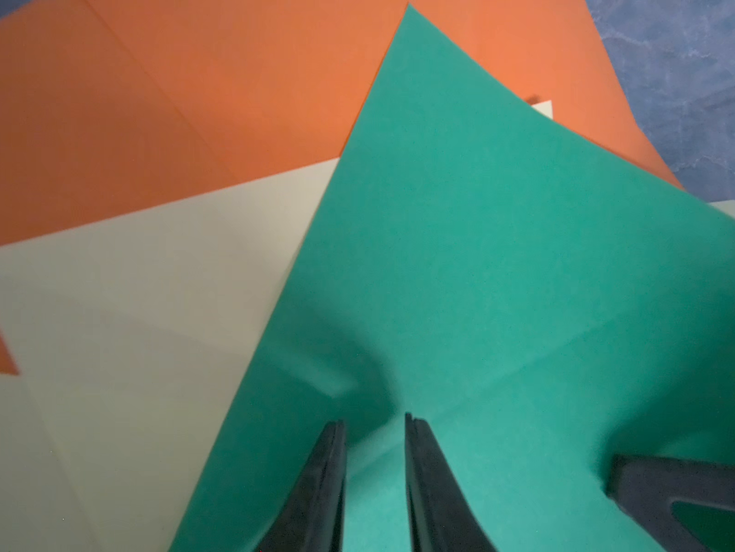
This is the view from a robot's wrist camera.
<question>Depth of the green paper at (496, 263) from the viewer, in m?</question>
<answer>0.122 metres</answer>
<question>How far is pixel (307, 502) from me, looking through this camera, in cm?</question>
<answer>6.5 centimetres</answer>
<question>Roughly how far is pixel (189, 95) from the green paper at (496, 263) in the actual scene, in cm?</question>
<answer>11.5 centimetres</answer>
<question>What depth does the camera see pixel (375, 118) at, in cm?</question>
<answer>10.7 centimetres</answer>
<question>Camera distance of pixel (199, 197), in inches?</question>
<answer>3.3 inches</answer>
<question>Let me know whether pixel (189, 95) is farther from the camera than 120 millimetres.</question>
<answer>no</answer>
